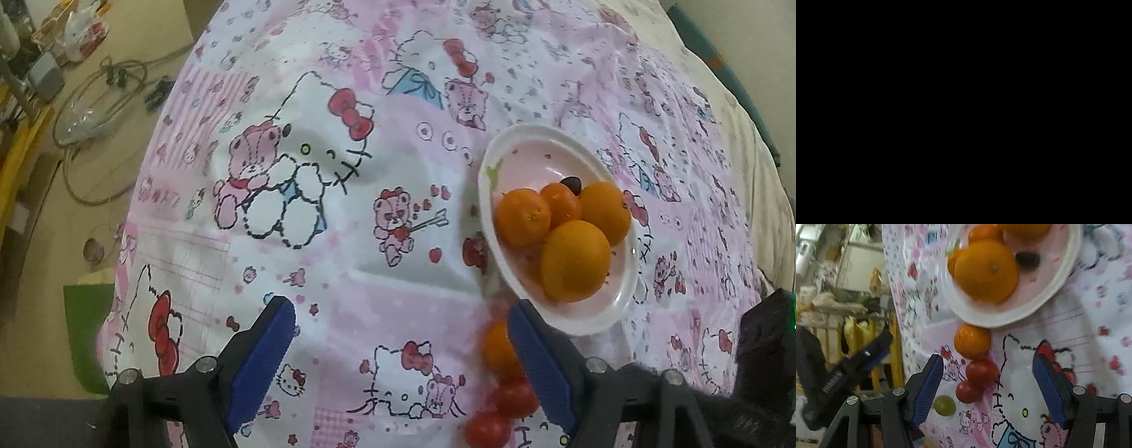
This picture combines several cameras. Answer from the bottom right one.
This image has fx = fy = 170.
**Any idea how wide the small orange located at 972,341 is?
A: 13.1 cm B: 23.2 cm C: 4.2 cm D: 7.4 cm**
C

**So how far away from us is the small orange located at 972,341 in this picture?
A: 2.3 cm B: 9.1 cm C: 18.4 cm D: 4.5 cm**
C

